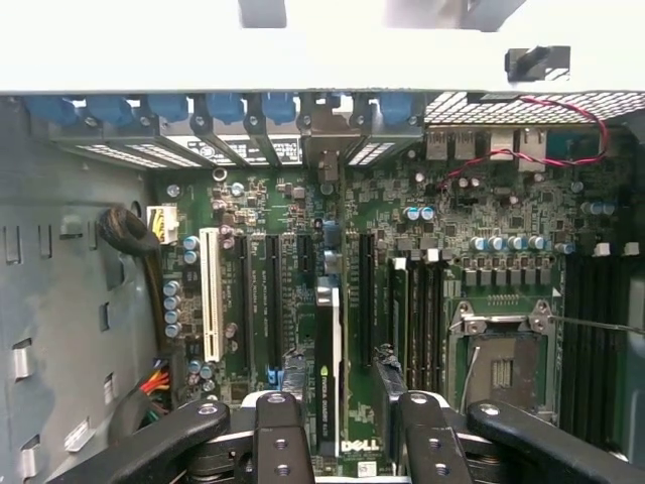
Prompt: distance pixel (186, 293) and pixel (639, 375)
A. 315 millimeters B. 785 millimeters C. 497 millimeters D. 199 millimeters
Response: A

Prompt: how far apart pixel (375, 299) and pixel (465, 195)
A. 161 millimeters B. 92 millimeters
Response: B

Prompt: Pixel (375, 299) vs pixel (293, 88), which is nearer the lens?
A. pixel (375, 299) B. pixel (293, 88)
Response: B

Prompt: distance from camera to pixel (639, 375)?
A. 271 millimeters B. 142 millimeters
Response: A

